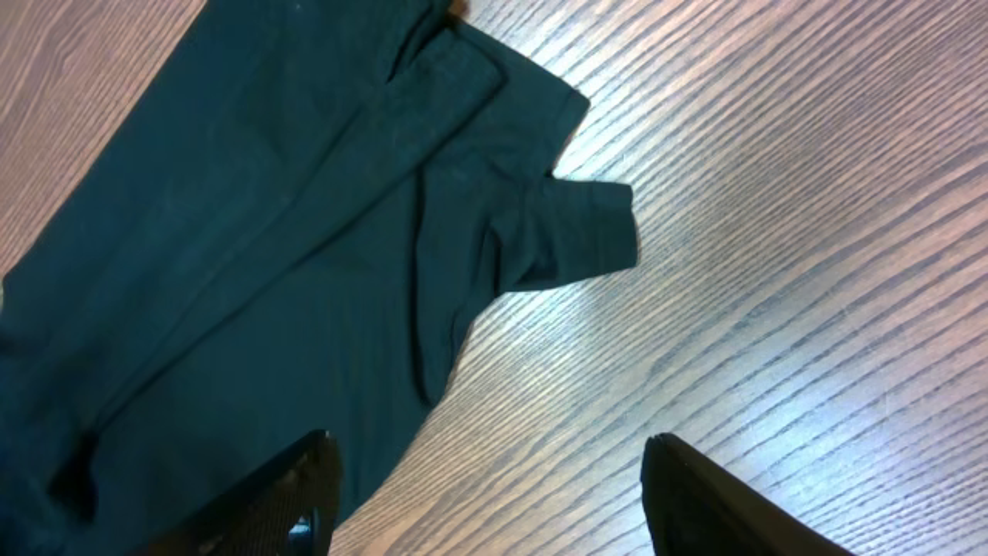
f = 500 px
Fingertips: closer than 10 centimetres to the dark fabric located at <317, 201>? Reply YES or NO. NO
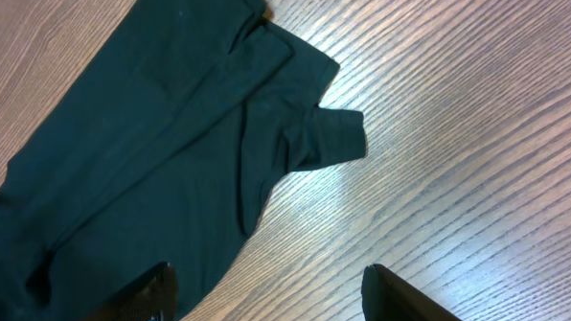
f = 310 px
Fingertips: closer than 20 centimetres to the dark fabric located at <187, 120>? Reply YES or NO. NO
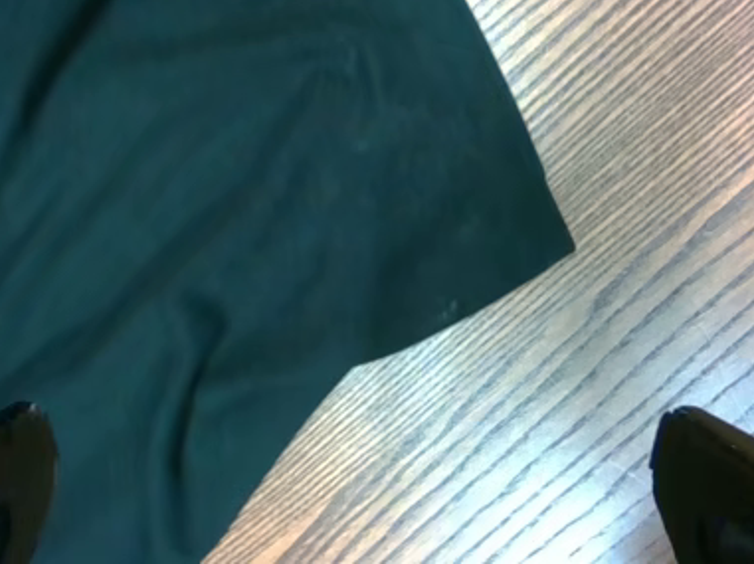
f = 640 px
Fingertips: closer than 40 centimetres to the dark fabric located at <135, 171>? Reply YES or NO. YES
